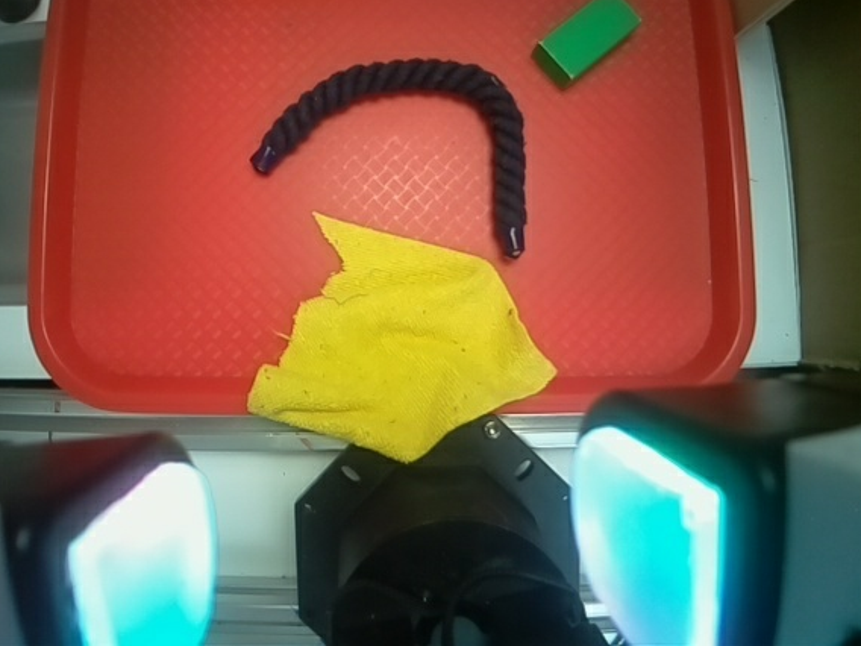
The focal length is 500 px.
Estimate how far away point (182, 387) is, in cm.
26.8
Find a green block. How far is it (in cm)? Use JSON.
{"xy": [587, 37], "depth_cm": 27.4}
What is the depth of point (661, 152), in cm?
28.4
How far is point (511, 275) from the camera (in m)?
0.278
